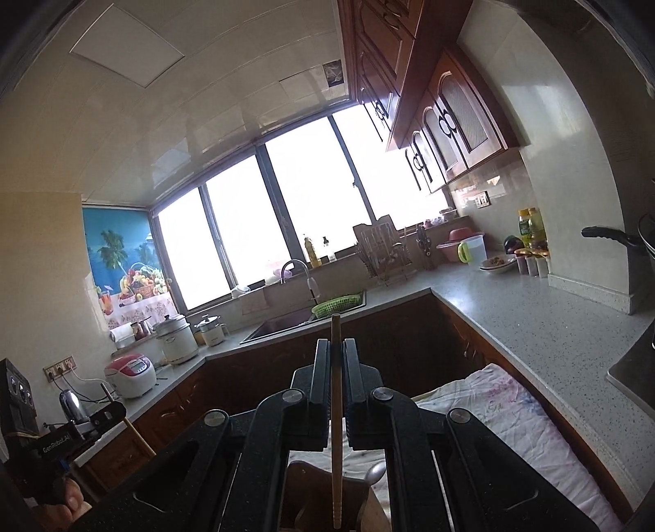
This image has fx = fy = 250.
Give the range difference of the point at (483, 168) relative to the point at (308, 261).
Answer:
-0.80 meters
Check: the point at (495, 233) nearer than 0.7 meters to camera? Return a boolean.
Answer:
false
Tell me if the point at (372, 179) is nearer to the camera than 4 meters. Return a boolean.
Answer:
true
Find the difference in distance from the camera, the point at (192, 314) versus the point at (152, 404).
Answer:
1.19 meters
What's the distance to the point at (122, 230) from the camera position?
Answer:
1.60 meters
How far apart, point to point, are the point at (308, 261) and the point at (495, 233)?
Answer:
1.31 meters
